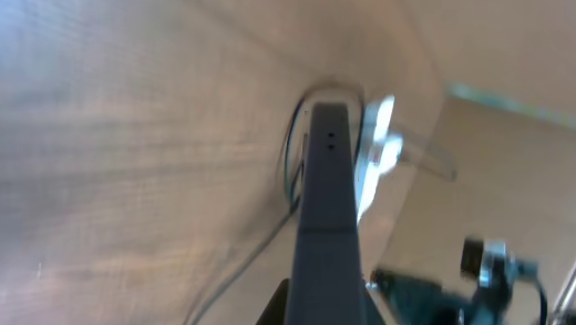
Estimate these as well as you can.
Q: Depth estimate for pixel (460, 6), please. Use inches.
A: around 19.5in
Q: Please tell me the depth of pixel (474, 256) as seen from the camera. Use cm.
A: around 36.1cm
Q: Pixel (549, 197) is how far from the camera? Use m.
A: around 0.832m
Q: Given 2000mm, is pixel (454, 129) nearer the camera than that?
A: yep
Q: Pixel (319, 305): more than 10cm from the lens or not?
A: nope
